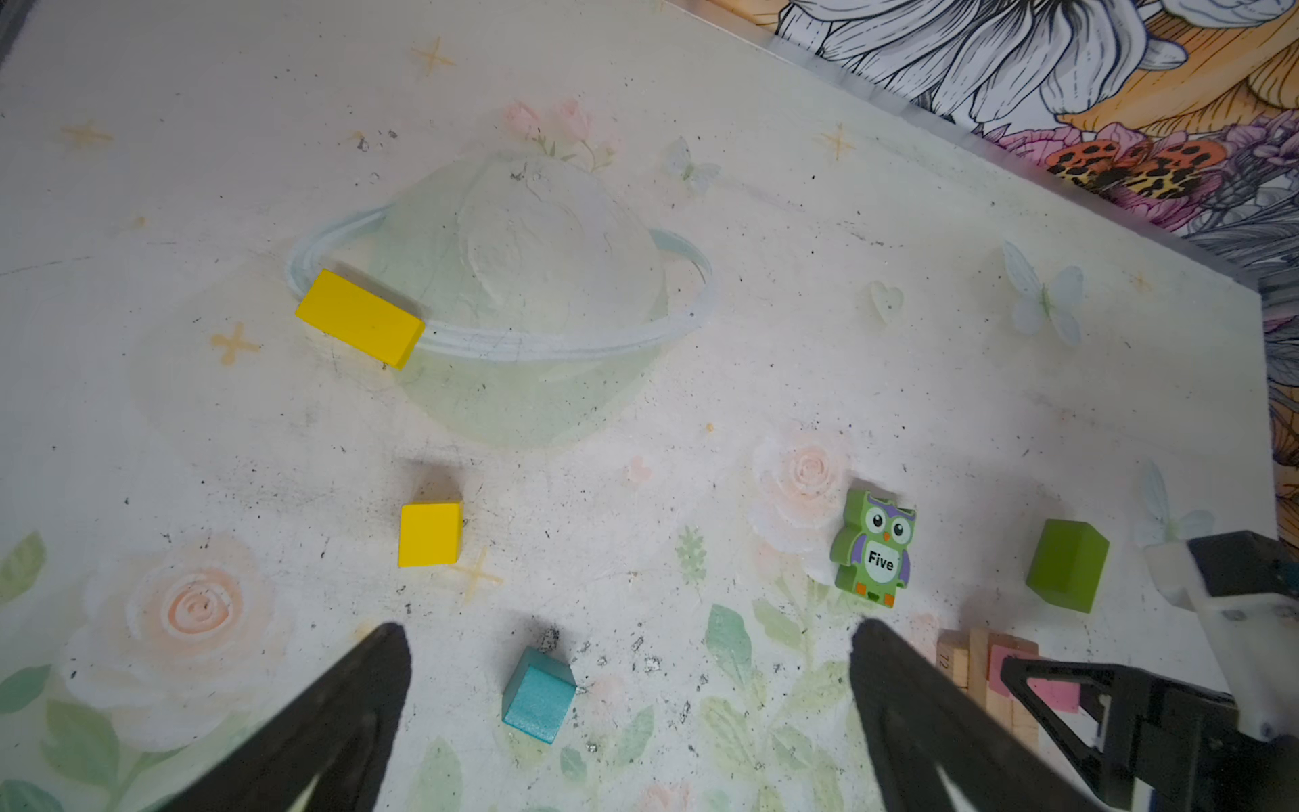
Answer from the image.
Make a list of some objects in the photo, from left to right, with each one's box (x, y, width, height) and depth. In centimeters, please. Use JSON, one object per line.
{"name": "yellow rectangular block", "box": [296, 269, 128, 100], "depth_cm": 26.5}
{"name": "yellow cube", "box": [398, 502, 64, 66], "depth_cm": 24.7}
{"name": "teal block", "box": [502, 647, 74, 97], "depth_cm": 25.0}
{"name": "green owl toy", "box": [830, 489, 86, 119], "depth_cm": 32.9}
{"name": "pink block", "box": [987, 645, 93, 68], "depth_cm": 31.3}
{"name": "green block", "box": [1026, 519, 84, 94], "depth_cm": 36.6}

